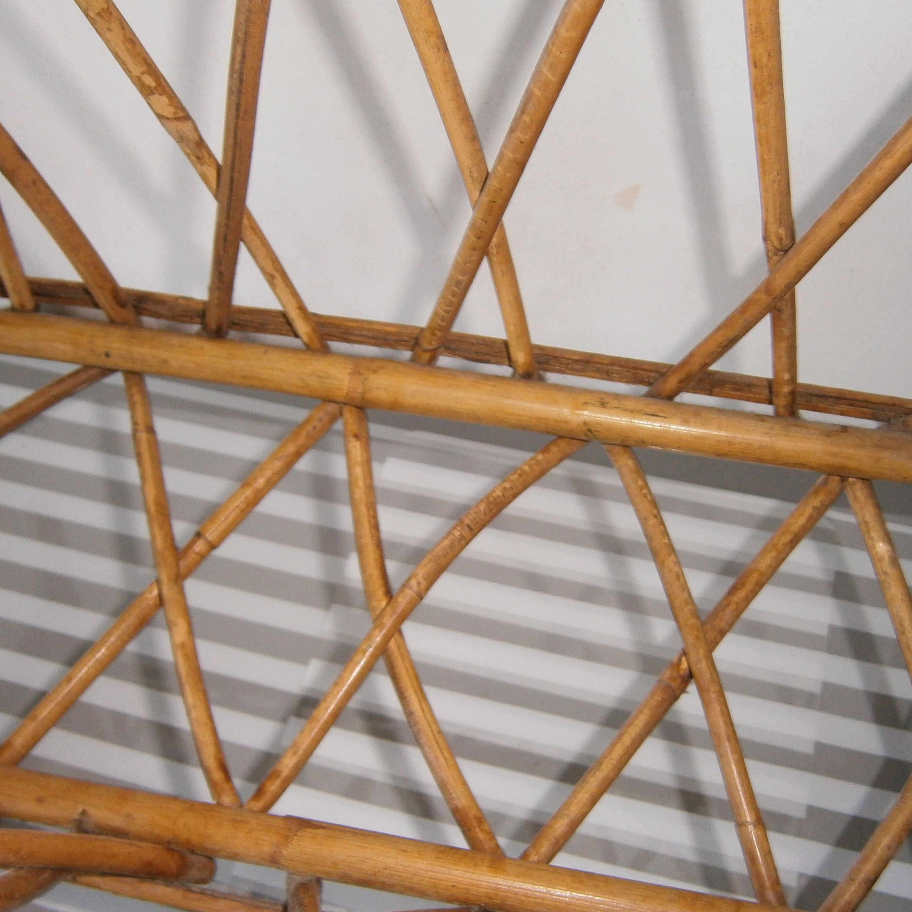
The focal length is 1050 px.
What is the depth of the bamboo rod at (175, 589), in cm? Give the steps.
Opposite edges: (126, 373), (221, 803)
Actual size: about 25.4 cm
Size in pixels = sqrt((221 - 126)^2 + (803 - 373)^2) = 440 px
Depth = focal length * actual size / size in pixels = 1050 * 25.4 / 440 = 60.6 cm
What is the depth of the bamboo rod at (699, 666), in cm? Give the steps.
Opposite edges: (624, 447), (779, 903)
Actual size: about 25.8 cm
Size in pixels = sqrt((779 - 624)^2 + (903 - 447)^2) = 482 px
Depth = focal length * actual size / size in pixels = 1050 * 25.8 / 482 = 56.2 cm
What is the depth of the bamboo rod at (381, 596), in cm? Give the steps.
Opposite edges: (344, 410), (481, 851)
Actual size: about 25.7 cm
Size in pixels = sqrt((481 - 344)^2 + (851 - 410)^2) = 462 px
Depth = focal length * actual size / size in pixels = 1050 * 25.7 / 462 = 58.4 cm
